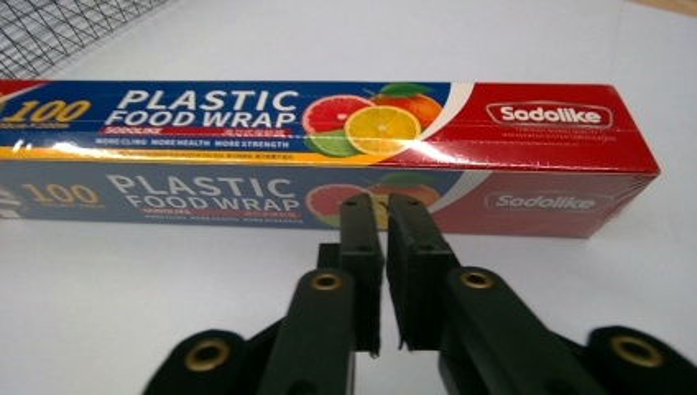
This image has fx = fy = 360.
Between pixel (x=646, y=195) and pixel (x=360, y=252), the nearer to the camera turns out to be pixel (x=360, y=252).
From the camera's viewpoint, the farther of pixel (x=76, y=282) and pixel (x=221, y=162) is pixel (x=76, y=282).
The estimated depth of pixel (x=480, y=107) from the camera is 16 cm.
The segment joining pixel (x=480, y=107) and pixel (x=360, y=252) has a length of 11 cm.
Pixel (x=418, y=323) lies at roughly 8 cm from the camera.
Taking depth into account, pixel (x=418, y=323) and pixel (x=646, y=195) are 20 cm apart.
